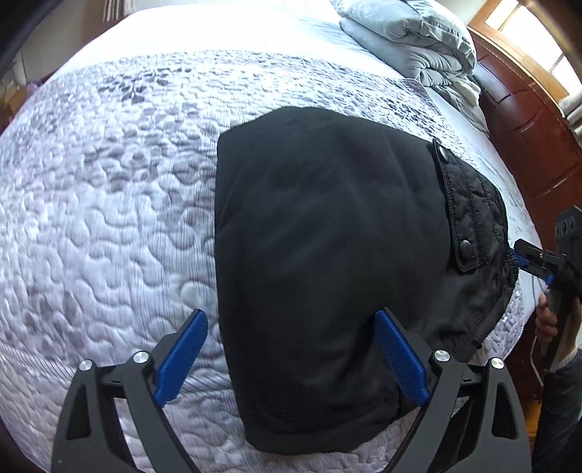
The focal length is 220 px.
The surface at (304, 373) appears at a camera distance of 10.8 centimetres.
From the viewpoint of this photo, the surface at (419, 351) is 7.5 centimetres away.
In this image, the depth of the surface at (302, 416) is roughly 10.5 centimetres.
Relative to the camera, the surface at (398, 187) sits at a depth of 14.8 centimetres.
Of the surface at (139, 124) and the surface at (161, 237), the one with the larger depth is the surface at (139, 124).
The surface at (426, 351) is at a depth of 7.5 centimetres.
